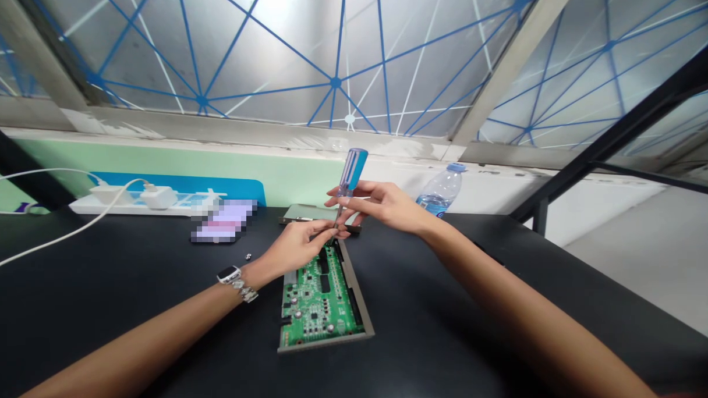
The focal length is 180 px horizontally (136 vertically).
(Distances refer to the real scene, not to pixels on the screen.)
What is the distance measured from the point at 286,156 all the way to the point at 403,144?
11.45 inches

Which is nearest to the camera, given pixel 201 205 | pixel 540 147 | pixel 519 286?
pixel 519 286

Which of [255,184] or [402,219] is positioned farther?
[255,184]

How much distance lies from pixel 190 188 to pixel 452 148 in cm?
66.0

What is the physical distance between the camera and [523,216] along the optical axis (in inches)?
23.42

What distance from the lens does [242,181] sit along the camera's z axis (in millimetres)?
404

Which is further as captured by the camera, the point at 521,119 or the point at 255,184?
the point at 521,119

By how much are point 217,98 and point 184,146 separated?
0.148 meters

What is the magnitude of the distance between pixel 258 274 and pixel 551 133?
0.873 meters

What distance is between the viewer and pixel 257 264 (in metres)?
0.218

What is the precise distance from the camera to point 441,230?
22.4 centimetres

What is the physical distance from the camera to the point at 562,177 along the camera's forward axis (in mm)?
512

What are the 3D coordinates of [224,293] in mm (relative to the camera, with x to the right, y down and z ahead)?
(-136, 132, 184)

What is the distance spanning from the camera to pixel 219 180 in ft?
1.290

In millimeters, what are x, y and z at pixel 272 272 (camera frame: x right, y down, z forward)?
(-100, 120, 220)

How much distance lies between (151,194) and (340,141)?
0.393 metres

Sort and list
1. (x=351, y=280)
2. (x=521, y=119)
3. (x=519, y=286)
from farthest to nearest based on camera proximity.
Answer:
(x=521, y=119), (x=351, y=280), (x=519, y=286)

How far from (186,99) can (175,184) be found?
0.238m

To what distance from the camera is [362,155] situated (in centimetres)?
19.8

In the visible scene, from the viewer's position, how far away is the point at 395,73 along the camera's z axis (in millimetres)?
367

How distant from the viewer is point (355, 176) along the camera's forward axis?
0.213 meters

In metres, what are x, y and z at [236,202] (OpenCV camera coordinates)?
(-0.273, 0.011, 0.401)
